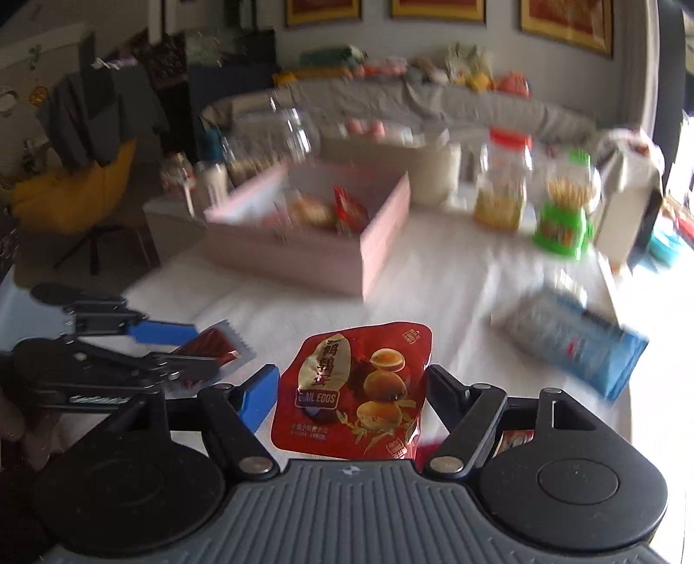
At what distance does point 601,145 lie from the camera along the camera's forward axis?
1.08 metres

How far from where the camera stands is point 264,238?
32.8cm

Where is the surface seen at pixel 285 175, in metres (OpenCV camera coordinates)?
(-0.105, -0.186, 0.477)

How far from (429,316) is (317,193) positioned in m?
0.28

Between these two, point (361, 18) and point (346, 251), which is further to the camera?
point (361, 18)

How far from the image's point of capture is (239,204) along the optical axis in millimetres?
397

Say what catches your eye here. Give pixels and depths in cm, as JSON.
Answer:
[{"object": "red quail-egg pouch", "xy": [356, 391], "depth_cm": 12.2}, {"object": "blue-and-white bag", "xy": [573, 339], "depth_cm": 23.5}, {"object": "green dispenser", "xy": [564, 208], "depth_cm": 37.6}, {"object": "red-lidded jar", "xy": [503, 182], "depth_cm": 41.1}]

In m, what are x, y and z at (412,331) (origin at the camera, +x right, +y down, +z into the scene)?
(0.026, 0.016, 0.136)

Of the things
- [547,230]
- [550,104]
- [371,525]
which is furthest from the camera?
[550,104]

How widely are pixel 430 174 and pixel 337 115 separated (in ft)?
6.03

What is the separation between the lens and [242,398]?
9.6 cm

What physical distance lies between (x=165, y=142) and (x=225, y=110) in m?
0.55

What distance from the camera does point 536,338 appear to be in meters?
0.26

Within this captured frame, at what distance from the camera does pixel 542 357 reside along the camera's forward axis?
25.0cm

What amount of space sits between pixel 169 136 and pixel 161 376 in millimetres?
2349

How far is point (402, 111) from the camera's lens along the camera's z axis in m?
1.90

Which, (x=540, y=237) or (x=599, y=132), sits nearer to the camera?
(x=540, y=237)

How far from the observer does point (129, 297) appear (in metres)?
0.33
